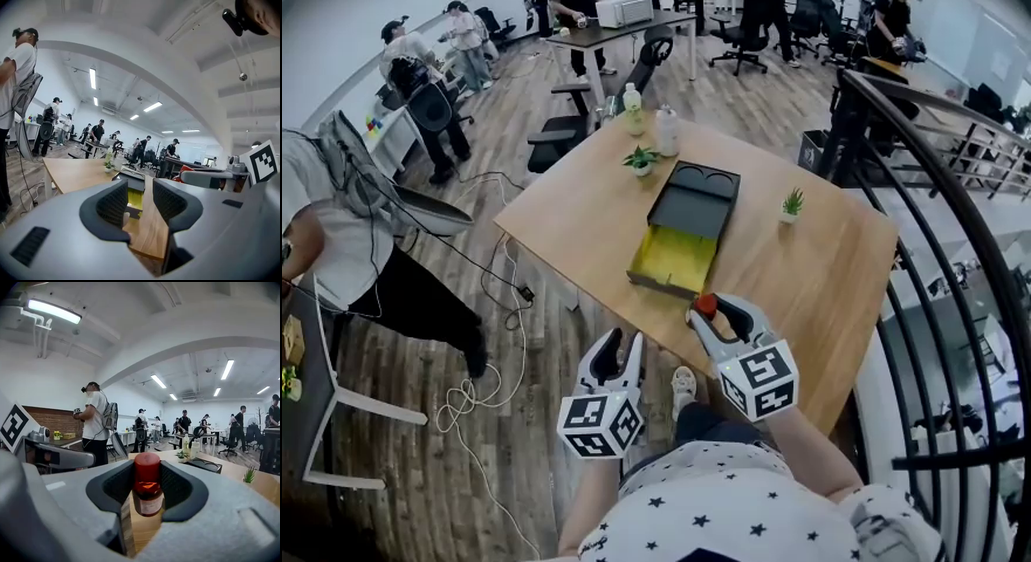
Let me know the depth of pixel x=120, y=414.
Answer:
~3.60 metres
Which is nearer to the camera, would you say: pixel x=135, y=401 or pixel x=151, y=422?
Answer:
pixel x=135, y=401
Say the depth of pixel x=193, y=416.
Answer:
~5.07 metres
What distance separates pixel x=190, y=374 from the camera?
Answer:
~3.15 metres
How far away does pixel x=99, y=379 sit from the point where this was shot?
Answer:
~2.25 metres
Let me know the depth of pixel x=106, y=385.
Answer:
~2.25 metres
